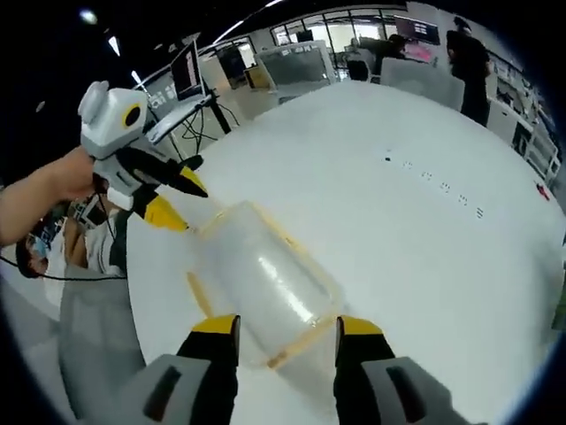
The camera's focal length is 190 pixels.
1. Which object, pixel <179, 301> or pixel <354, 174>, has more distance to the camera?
pixel <354, 174>
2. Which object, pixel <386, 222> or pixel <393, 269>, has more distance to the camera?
pixel <386, 222>
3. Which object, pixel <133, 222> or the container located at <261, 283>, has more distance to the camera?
pixel <133, 222>
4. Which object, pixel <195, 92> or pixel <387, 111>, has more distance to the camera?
pixel <195, 92>
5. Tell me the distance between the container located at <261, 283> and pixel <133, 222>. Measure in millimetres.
490 millimeters
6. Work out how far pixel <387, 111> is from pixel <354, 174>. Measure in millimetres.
343 millimeters
